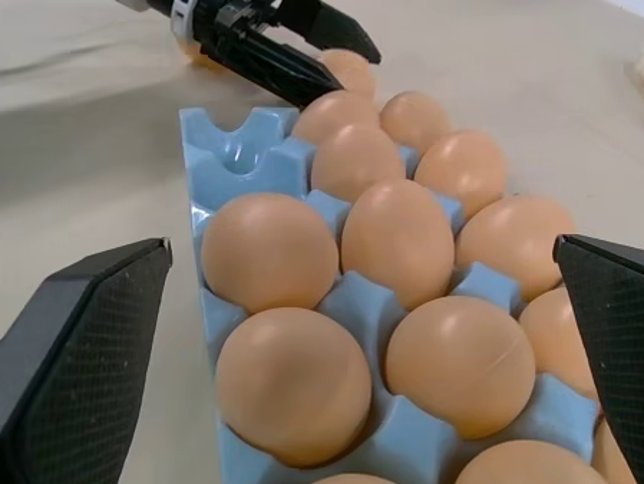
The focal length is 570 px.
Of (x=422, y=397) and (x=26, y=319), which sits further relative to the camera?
(x=422, y=397)

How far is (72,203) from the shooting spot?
0.836ft

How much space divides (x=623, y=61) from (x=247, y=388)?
0.572 m

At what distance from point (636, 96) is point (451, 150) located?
328mm

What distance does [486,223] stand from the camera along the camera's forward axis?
22.1 cm

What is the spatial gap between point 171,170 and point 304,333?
0.158 m

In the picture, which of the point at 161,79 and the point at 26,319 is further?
the point at 161,79

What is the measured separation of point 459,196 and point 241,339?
0.422 ft

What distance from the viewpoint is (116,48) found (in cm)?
39.2

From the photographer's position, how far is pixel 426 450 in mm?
150

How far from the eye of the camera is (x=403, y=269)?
19.5 cm

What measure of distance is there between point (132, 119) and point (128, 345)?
0.854 feet

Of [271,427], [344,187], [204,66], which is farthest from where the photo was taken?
[204,66]

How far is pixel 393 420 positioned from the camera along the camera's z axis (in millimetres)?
153

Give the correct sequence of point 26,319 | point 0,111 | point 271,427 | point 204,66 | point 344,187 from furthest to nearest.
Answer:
point 204,66
point 0,111
point 344,187
point 271,427
point 26,319

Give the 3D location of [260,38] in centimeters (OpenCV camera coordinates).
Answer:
(-3.4, -11.2, 30.8)

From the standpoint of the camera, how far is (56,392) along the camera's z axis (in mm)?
64

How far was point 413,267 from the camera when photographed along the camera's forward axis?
19.6 cm

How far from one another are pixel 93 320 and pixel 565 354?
0.482 feet

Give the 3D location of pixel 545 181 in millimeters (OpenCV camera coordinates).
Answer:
(134, -36, 334)

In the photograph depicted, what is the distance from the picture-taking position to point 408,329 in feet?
0.568

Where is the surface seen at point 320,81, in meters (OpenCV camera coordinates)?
(-0.001, -0.089, 0.308)

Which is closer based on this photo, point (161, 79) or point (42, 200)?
point (42, 200)
